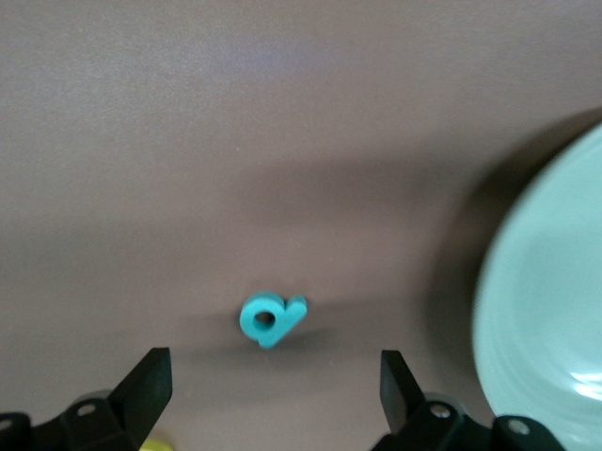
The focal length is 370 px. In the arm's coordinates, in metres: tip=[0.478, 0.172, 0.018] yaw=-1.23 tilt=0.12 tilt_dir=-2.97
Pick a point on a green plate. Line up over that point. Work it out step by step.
Green plate: at (555, 311)
Where the gripper would land: (281, 338)
Offset right in the picture ≈ 0.137 m
Offset up in the picture ≈ 0.011 m
Picture right, in the arm's axes = (cos(yaw), sin(yaw)) = (cos(-1.23), sin(-1.23)) = (0.334, -0.942)
Picture up, in the arm's axes = (-sin(yaw), cos(yaw)) = (0.942, 0.334)
Move = offset right · picture right + offset up · picture up = 0.137 · (0.334, -0.942) + 0.011 · (0.942, 0.334) = (0.056, -0.125) m
New position = tip + move = (0.478, 0.172) + (0.056, -0.125) = (0.534, 0.047) m
Distance to move = √(0.056² + (-0.125)²) = 0.137 m
Lined up already (within 0.02 m)? 0.137 ≥ 0.02, so no
